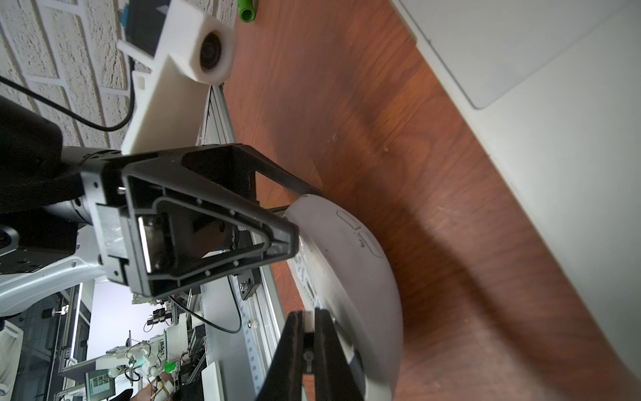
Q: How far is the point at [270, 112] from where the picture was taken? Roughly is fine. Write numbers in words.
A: Twenty-four centimetres
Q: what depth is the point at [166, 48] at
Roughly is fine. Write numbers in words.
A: Thirteen centimetres
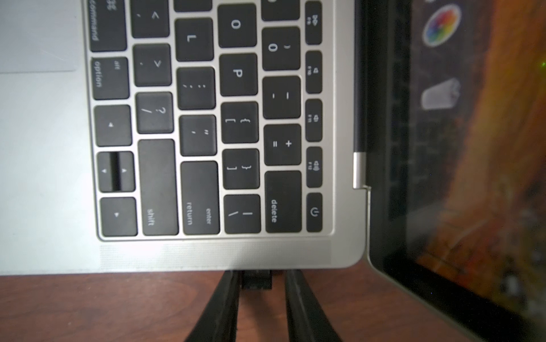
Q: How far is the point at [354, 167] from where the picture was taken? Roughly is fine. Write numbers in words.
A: Nine centimetres
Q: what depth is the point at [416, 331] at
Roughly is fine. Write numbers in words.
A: Ten centimetres
